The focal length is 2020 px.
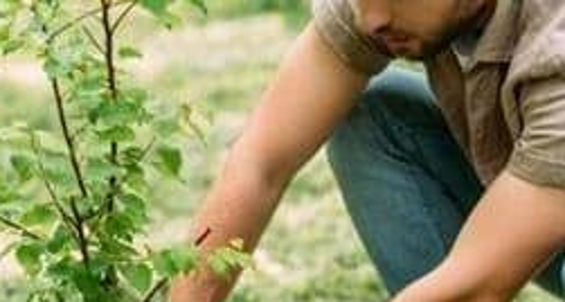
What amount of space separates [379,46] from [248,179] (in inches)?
15.7

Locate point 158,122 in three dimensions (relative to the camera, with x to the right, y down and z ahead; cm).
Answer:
(-20, -5, 333)

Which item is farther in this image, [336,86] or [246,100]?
[246,100]

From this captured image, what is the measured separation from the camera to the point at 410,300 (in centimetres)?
324

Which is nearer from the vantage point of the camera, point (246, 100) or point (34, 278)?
point (34, 278)

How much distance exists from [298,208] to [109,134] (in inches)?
142

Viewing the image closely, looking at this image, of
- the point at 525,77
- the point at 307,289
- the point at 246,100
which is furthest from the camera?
the point at 246,100

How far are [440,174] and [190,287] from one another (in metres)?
0.51

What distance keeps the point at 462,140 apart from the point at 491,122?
0.59 ft

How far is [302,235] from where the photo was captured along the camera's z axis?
6493 mm

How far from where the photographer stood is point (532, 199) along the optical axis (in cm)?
316

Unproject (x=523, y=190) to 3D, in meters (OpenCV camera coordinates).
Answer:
(0.37, 0.06, 3.16)

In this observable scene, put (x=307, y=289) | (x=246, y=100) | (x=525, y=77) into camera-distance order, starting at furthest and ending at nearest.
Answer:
(x=246, y=100) → (x=307, y=289) → (x=525, y=77)

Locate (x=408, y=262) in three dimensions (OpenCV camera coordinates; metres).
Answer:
(0.23, 0.20, 3.71)

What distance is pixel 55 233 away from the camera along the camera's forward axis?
3394mm

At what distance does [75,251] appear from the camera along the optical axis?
348cm

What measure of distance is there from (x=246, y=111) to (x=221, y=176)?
509cm

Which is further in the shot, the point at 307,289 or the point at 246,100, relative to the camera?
the point at 246,100

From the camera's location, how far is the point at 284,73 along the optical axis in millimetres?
3705

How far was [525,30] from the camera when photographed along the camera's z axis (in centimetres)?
324

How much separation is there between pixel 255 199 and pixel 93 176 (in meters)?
0.49

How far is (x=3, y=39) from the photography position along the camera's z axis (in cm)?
324

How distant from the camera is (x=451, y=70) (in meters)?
3.46
